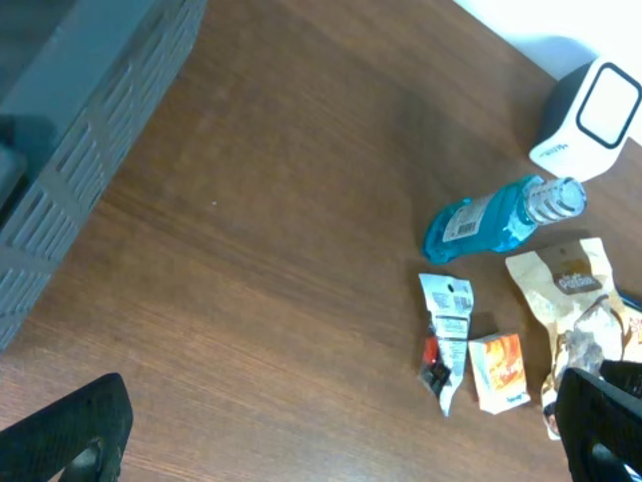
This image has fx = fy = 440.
Checking: how far is the spot at pixel (266, 360) from my camera right now? Tell me briefly.
Maybe 397 mm.
Checking: how far is the spot at pixel (630, 216) from my camera right now? Tell me briefly.
Maybe 581 mm.
Checking: how far is the spot at pixel (526, 113) from my camera right now? Tell me briefly.
Maybe 544 mm.
Checking: how far is the spot at pixel (301, 176) from my camera right now? Tell me briefly.
Maybe 433 mm.
